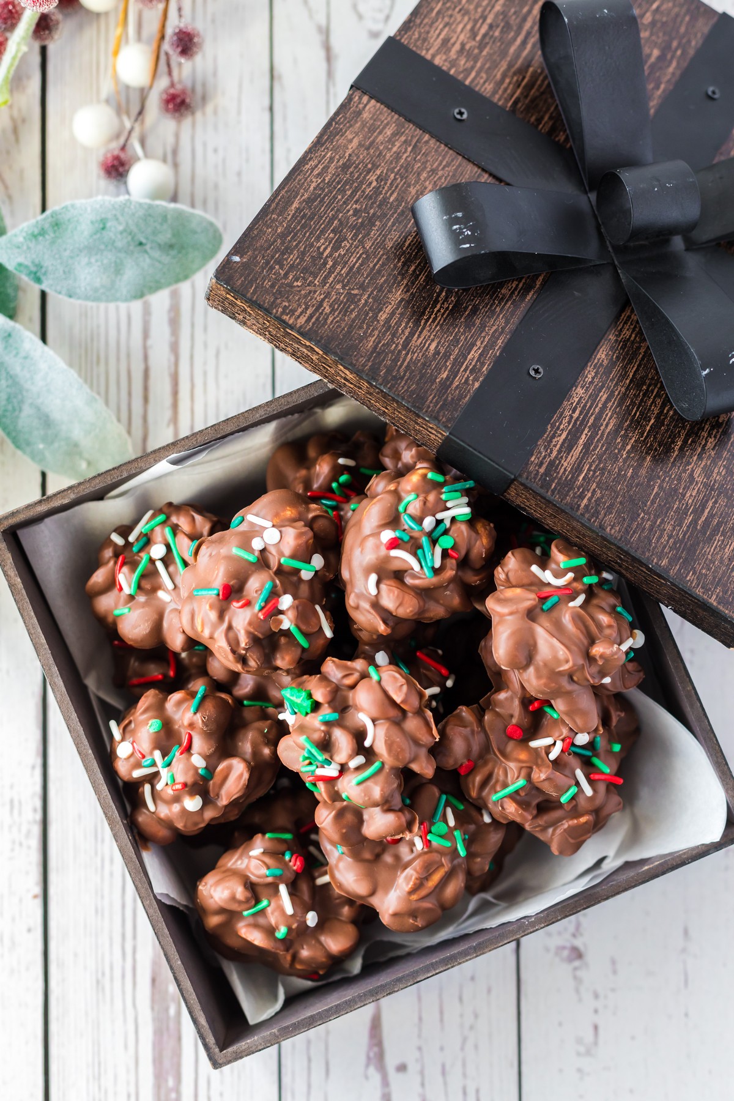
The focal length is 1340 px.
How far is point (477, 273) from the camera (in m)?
0.345
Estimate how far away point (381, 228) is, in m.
0.355
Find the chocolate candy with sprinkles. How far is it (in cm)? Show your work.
Pixel: (539, 765)
Opposite edges: (438, 743), (621, 783)
Size in the image = sqrt((621 - 438)^2 + (783 - 743)^2) = 187 px
Real size: about 5.0 cm
Depth = focal length * real size / size in the image = 1340 * 5.0 / 187 = 35.8 cm
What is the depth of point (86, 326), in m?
0.468
